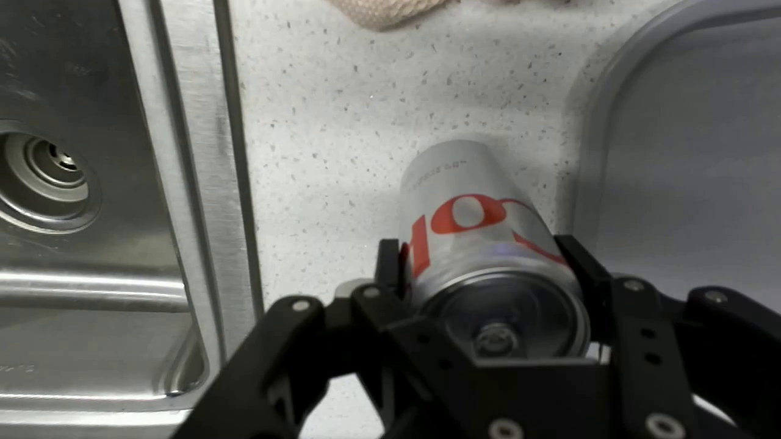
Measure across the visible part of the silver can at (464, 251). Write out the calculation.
Actual size ≈ 4.9 cm
Opposite edges: (405, 257), (556, 244)
Size in the image = √((556 − 405)² + (257 − 244)²) = 152 px
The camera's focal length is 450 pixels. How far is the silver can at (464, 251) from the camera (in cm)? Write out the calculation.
Distance = focal length × actual size ÷ size in the image = 450 × 4.9 ÷ 152 = 14.5 cm
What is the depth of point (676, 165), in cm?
25.7
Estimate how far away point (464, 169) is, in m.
0.180
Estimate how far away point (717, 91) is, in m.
0.232
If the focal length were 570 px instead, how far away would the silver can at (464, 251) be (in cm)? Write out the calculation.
Distance = focal length × actual size ÷ size in the image = 570 × 4.9 ÷ 152 = 18.4 cm
